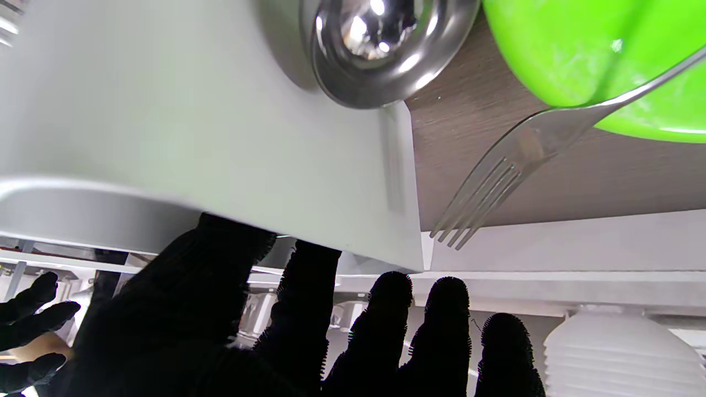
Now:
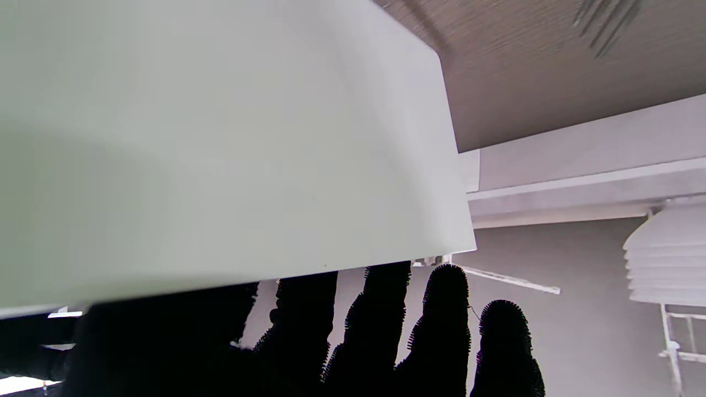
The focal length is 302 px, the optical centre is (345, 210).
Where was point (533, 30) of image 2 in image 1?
[464, 161]
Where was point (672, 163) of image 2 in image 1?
[586, 272]
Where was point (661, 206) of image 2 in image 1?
[575, 310]
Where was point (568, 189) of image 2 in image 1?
[504, 282]
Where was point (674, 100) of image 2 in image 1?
[589, 218]
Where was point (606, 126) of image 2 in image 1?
[537, 230]
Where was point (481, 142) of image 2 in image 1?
[437, 227]
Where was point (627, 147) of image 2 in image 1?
[552, 252]
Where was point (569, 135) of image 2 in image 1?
[508, 233]
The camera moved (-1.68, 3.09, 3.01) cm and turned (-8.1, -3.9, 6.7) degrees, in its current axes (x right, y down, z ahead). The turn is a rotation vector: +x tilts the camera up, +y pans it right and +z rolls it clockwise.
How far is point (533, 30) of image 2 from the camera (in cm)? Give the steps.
In image 1: (464, 161)
Lens distortion: small
Without the rotation = (464, 161) rotated by (8.1, 3.9, -6.7) degrees = (484, 98)
Parallax in y = 98 − 30 = 68 px
Pixels from centre = 98 − 210 = -112 px
Depth = (focal length × move down − pixels from centre × move ahead) ÷ parallax = (302 × 3.09 − (-112) × 3.01) ÷ 68 = (933.18 − (-337.12)) ÷ 68 = 1270.3 ÷ 68 = 18.7 cm
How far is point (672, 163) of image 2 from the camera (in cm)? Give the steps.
In image 1: (586, 272)
Lens distortion: too large to triangulate
Depth ≈ 24.9 cm
